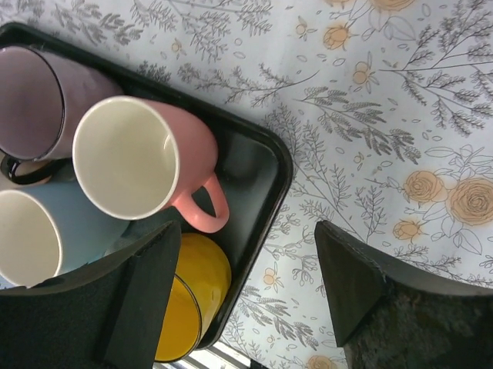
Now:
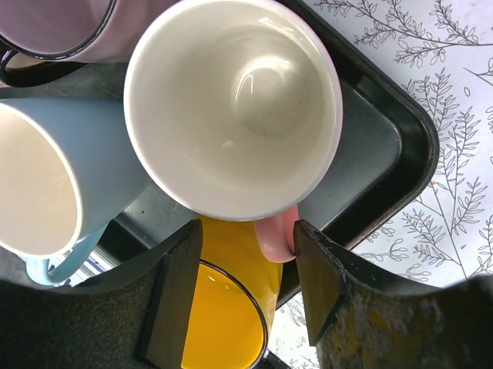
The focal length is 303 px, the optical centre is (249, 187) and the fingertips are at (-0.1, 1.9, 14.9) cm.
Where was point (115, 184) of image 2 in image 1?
[88, 232]
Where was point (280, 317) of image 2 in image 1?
[247, 321]
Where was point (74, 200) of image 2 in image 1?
[57, 243]
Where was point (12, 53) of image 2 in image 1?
[17, 164]
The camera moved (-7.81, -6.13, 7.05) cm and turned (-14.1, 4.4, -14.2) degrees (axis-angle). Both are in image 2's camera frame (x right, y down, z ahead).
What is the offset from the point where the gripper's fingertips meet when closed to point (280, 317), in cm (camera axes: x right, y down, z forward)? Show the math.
In image 1: (247, 321)
Lens distortion: small
With the camera's turn undone = (247, 321) rotated by (14.1, -4.4, 14.2) degrees = (203, 233)
Shift in y = 233 - 317 = -84 px
Pixels from centre = 233 - 187 = 46 px
Depth = (focal length · move down - pixels from centre · move ahead) / shift = (303 · (-6.13) - 46 · 7.05) / (-84) = (-1857.39 - 324.3) / (-84) = -2181.69 / (-84) = 26.0 cm
Right of the camera ≈ 2.7 cm
Down from the camera ≈ 11.3 cm
Offset = (right, down, depth) - fingertips = (2.7, 11.3, 26.0) - (-0.1, 1.9, 14.9) = (2.8, 9.4, 11.1) cm
If I closed now, would that point be between the fingertips? no
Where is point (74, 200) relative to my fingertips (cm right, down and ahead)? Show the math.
In image 1: (57, 243)
Lens distortion: small
With the camera's turn undone = (57, 243) rotated by (14.1, -4.4, 14.2) degrees = (23, 115)
Shift in y = 115 - 200 = -85 px
Pixels from centre = 115 - 187 = -72 px
Depth = (focal length · move down - pixels from centre · move ahead) / shift = (303 · (-6.13) - (-72) · 7.05) / (-85) = (-1857.39 - (-507.6)) / (-85) = -1349.79 / (-85) = 15.9 cm
Right of the camera = (x - centre x) · depth / focal length = (74 - 249) · 15.9 / 303 = -9.2 cm
Down from the camera = (y - centre y) · depth / focal length = (200 - 187) · 15.9 / 303 = 0.7 cm
Offset = (right, down, depth) - fingertips = (-9.2, 0.7, 15.9) - (-0.1, 1.9, 14.9) = (-9.1, -1.2, 1.0) cm
If I closed now, would that point be between the fingertips? no
